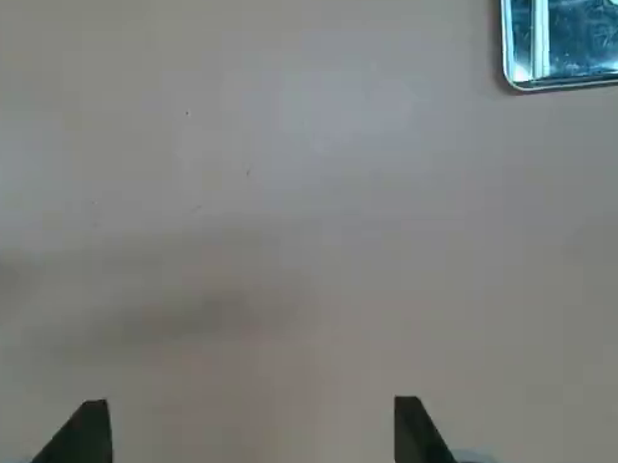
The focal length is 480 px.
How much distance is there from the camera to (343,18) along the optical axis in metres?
0.556

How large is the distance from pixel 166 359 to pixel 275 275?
0.176m

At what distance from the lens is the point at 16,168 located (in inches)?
21.85

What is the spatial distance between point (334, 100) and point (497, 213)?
242 millimetres

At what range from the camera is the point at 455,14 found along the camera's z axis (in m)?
0.564

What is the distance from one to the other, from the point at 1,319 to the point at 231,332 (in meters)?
0.287

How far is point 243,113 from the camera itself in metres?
0.564

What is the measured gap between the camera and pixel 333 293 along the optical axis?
0.601 m

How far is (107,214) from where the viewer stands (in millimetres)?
570

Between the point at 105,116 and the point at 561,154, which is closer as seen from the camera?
the point at 105,116

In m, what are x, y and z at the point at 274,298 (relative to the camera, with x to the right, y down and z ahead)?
(-0.043, 0.083, 0.597)

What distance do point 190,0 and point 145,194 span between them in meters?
0.230

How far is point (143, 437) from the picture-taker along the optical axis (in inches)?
24.08

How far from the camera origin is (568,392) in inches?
25.17

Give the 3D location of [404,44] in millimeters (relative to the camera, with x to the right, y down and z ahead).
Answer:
(110, -218, 565)

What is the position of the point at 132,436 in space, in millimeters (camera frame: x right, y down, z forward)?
(-229, 266, 610)

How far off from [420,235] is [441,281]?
65 mm

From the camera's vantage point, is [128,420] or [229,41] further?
[128,420]

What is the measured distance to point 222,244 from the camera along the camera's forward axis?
58.4 centimetres

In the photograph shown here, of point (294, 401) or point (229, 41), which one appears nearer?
point (229, 41)

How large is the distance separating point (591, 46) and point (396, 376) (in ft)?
1.504
